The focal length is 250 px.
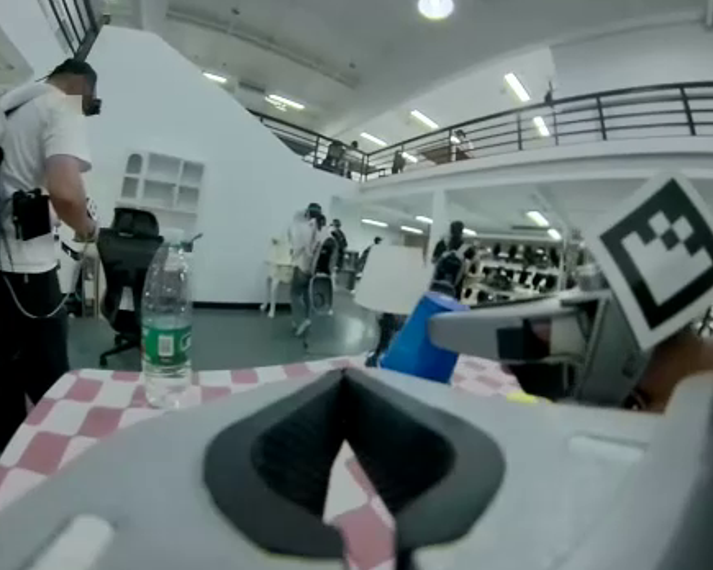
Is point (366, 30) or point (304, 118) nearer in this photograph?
point (366, 30)

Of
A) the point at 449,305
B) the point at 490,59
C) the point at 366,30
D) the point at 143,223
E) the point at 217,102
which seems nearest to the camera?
the point at 449,305

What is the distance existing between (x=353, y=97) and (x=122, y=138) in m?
5.64

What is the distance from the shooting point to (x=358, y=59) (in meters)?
4.31

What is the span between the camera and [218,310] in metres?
2.79

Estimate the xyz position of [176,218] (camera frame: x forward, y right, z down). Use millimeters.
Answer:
(2246, -1989, -690)

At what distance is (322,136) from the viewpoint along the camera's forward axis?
4.58m

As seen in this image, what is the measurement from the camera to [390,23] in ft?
10.36

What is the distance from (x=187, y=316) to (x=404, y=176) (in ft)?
15.09

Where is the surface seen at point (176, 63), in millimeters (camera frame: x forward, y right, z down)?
(1729, -2087, -2542)

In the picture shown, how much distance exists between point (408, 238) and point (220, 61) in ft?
24.10

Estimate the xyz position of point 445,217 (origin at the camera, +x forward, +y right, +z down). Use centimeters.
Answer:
(385.4, 146.7, -108.9)

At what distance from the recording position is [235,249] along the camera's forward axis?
2787 mm

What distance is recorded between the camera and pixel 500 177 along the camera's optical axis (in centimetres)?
303.4

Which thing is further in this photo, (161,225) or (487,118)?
(487,118)

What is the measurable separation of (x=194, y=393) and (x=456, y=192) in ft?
14.05

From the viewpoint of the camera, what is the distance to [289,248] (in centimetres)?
318.5

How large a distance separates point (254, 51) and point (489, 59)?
5.01 m

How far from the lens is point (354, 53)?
13.434 feet

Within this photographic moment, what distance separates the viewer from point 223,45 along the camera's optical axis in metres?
3.53

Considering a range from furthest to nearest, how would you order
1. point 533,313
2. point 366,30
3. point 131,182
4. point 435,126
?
point 435,126 > point 366,30 > point 131,182 > point 533,313

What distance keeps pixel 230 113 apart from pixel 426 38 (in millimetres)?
4160

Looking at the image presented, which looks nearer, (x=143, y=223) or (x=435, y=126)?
(x=143, y=223)
